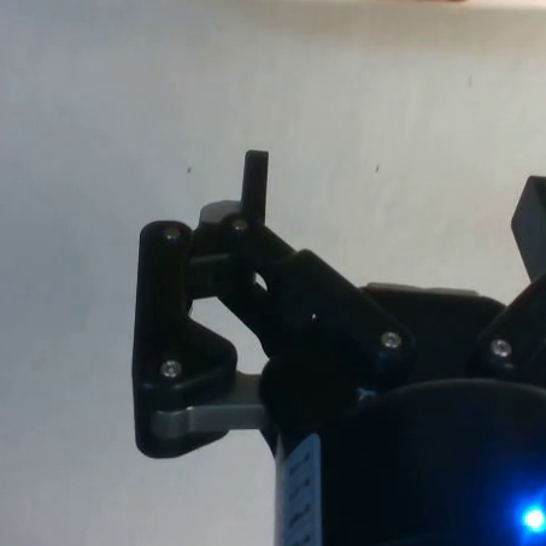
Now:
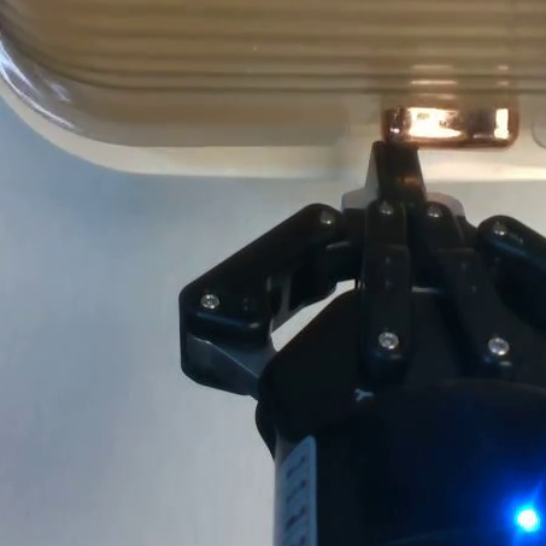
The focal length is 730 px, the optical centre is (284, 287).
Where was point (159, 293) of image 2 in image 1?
[122, 107]
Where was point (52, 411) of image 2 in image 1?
[11, 235]
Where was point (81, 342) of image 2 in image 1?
[38, 161]
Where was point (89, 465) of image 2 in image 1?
[55, 291]
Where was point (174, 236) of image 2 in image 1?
[136, 40]
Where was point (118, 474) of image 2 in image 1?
[86, 300]
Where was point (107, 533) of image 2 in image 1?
[78, 358]
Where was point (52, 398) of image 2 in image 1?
[10, 221]
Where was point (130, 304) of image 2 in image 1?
[90, 119]
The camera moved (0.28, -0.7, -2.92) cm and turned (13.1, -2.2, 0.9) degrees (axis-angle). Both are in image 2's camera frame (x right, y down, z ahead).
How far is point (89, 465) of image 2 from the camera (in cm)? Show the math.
In image 1: (55, 291)
Lens distortion: small
Corrected for the turn = (55, 291) rotated by (-13.1, 2.2, -0.9) degrees = (81, 464)
Shift in x = 81 - 89 = -8 px, too small to triangulate
Depth by eye: about 51.0 cm
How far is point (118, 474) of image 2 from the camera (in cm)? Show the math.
In image 1: (86, 300)
Lens distortion: small
Corrected for the turn = (86, 300) rotated by (-13.1, 2.2, -0.9) degrees = (112, 473)
Shift in x = 112 - 118 = -6 px, too small to triangulate
Depth by eye: about 51.2 cm
